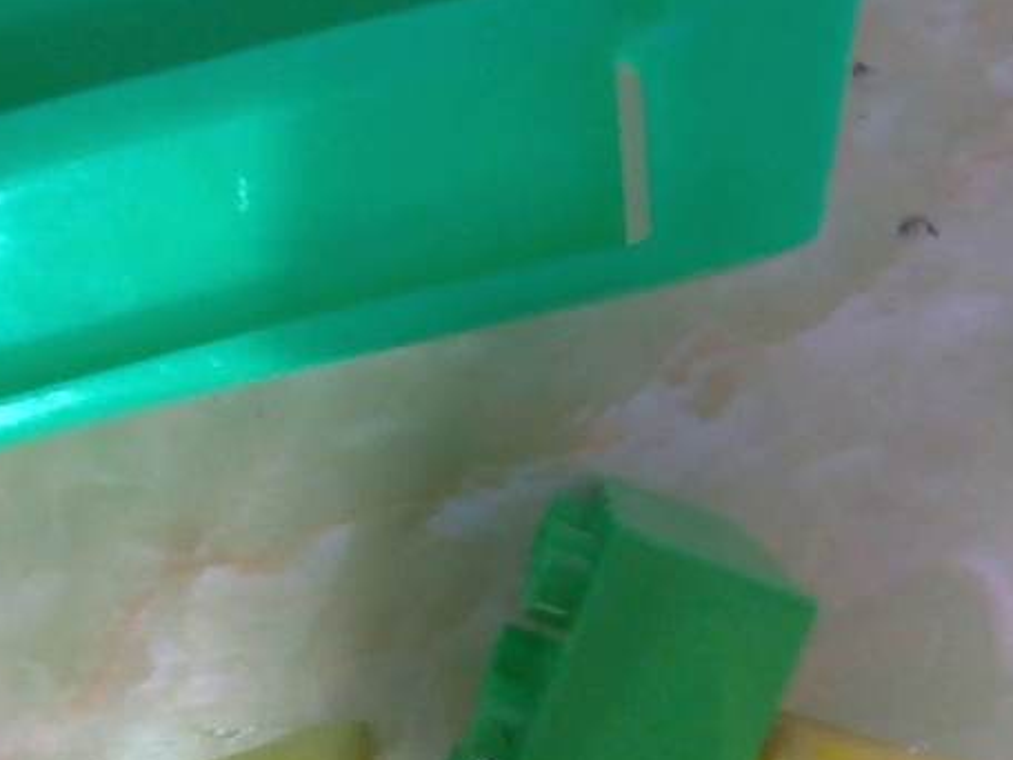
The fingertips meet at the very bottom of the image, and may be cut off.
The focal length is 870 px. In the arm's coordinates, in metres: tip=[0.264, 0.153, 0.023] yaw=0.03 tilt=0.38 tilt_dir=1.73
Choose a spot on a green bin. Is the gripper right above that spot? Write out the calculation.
Green bin: pixel (334, 218)
Going straight down, the gripper lands at: (555, 758)
Error right in the picture ≈ -0.014 m
Error up in the picture ≈ 0.053 m
Picture right, in the arm's axes = (cos(yaw), sin(yaw)) = (cos(0.03), sin(0.03)) = (1.000, 0.030)
Picture up, in the arm's axes = (-sin(yaw), cos(yaw)) = (-0.030, 1.000)
Move = error right · picture right + error up · picture up = -0.014 · (1.000, 0.030) + 0.053 · (-0.030, 1.000) = (-0.016, 0.053) m
Target = tip + move = (0.264, 0.153) + (-0.016, 0.053) = (0.248, 0.206) m
Distance to move = √((-0.016)² + 0.053²) = 0.055 m
Lined up (within 0.02 m)? 0.055 ≥ 0.02, so no
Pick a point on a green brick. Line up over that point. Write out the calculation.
Green brick: pixel (636, 730)
Going straight down, the gripper lands at: (555, 758)
Error right in the picture ≈ 0.007 m
Error up in the picture ≈ 0.011 m
Picture right, in the arm's axes = (cos(yaw), sin(yaw)) = (cos(0.03), sin(0.03)) = (1.000, 0.030)
Picture up, in the arm's axes = (-sin(yaw), cos(yaw)) = (-0.030, 1.000)
Move = error right · picture right + error up · picture up = 0.007 · (1.000, 0.030) + 0.011 · (-0.030, 1.000) = (0.007, 0.011) m
Target = tip + move = (0.264, 0.153) + (0.007, 0.011) = (0.271, 0.164) m
Distance to move = √(0.007² + 0.011²) = 0.013 m
Already lined up (within 0.02 m)? 0.013 < 0.02, so yes
